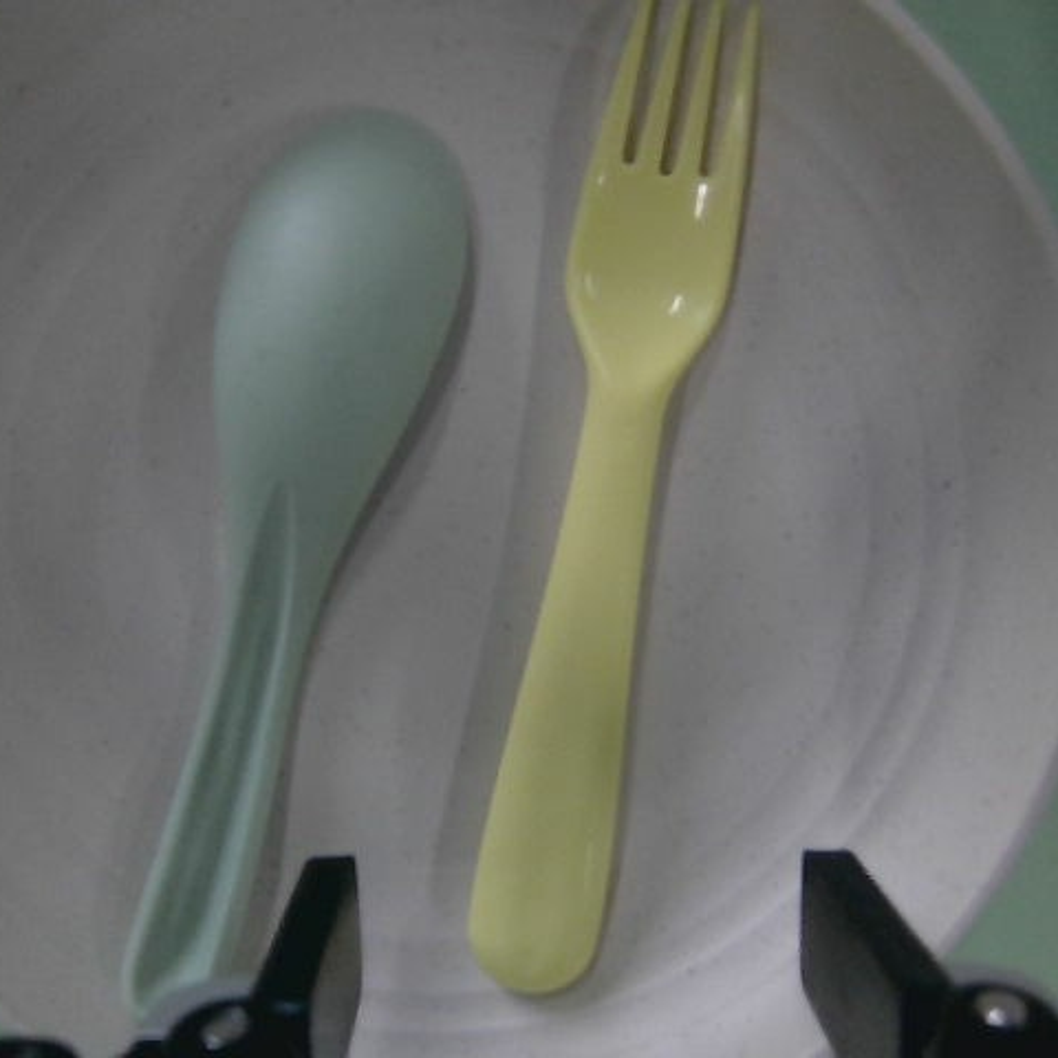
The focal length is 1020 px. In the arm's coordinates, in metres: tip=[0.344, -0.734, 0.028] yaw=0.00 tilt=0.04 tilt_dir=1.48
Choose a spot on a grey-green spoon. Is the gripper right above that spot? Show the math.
Grey-green spoon: at (347, 270)
Spot straight below the gripper: (572, 873)
Offset right in the image: about -0.032 m
Offset up in the image: about 0.098 m
Image right, in the arm's axes = (cos(yaw), sin(yaw)) = (cos(0.00), sin(0.00)) = (1.000, 0.000)
Image up, in the arm's axes = (-sin(yaw), cos(yaw)) = (0.000, 1.000)
Move = offset right * image right + offset up * image up = -0.032 * (1.000, 0.000) + 0.098 * (0.000, 1.000) = (-0.032, 0.098) m
Goal = tip + move = (0.344, -0.734) + (-0.032, 0.098) = (0.312, -0.636) m
Length of the move = sqrt((-0.032)^2 + 0.098^2) = 0.103 m
Lined up (within 0.02 m)? 0.103 >= 0.02, so no
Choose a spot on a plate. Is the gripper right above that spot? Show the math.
Plate: at (876, 578)
Spot straight below the gripper: (572, 873)
Offset right in the image: about 0.053 m
Offset up in the image: about 0.048 m
Image right, in the arm's axes = (cos(yaw), sin(yaw)) = (cos(0.00), sin(0.00)) = (1.000, 0.000)
Image up, in the arm's axes = (-sin(yaw), cos(yaw)) = (0.000, 1.000)
Move = offset right * image right + offset up * image up = 0.053 * (1.000, 0.000) + 0.048 * (0.000, 1.000) = (0.053, 0.048) m
Goal = tip + move = (0.344, -0.734) + (0.053, 0.048) = (0.397, -0.686) m
Length of the move = sqrt(0.053^2 + 0.048^2) = 0.072 m
Lined up (within 0.02 m)? 0.072 >= 0.02, so no
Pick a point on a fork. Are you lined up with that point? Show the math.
Fork: at (651, 270)
Spot straight below the gripper: (572, 873)
Offset right in the image: about 0.015 m
Offset up in the image: about 0.098 m
Image right, in the arm's axes = (cos(yaw), sin(yaw)) = (cos(0.00), sin(0.00)) = (1.000, 0.000)
Image up, in the arm's axes = (-sin(yaw), cos(yaw)) = (0.000, 1.000)
Move = offset right * image right + offset up * image up = 0.015 * (1.000, 0.000) + 0.098 * (0.000, 1.000) = (0.015, 0.098) m
Goal = tip + move = (0.344, -0.734) + (0.015, 0.098) = (0.359, -0.636) m
Length of the move = sqrt(0.015^2 + 0.098^2) = 0.099 m
Lined up (within 0.02 m)? 0.099 >= 0.02, so no
